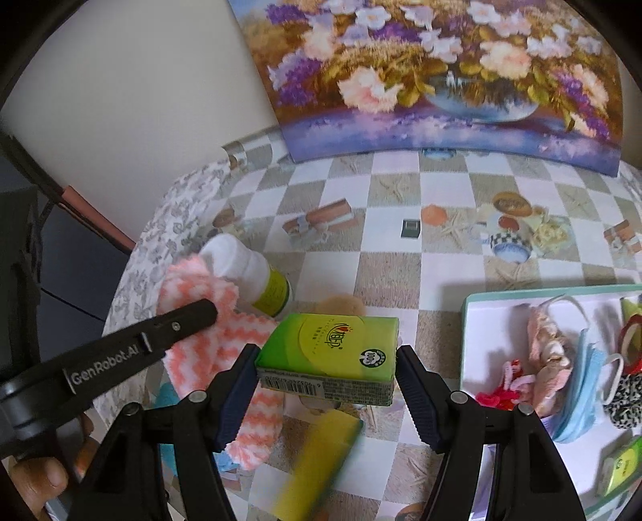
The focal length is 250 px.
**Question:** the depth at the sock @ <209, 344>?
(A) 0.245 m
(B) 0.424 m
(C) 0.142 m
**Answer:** (C)

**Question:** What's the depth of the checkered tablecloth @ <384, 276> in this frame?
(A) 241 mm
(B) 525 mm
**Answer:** (A)

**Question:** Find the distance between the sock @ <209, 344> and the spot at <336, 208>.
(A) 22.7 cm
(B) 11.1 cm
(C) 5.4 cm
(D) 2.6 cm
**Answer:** (A)

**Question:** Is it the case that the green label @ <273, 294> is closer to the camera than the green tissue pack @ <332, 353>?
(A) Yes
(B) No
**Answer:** (B)

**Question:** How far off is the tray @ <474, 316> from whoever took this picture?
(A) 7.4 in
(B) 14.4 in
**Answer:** (A)

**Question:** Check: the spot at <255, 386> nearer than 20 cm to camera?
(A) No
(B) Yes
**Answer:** (B)

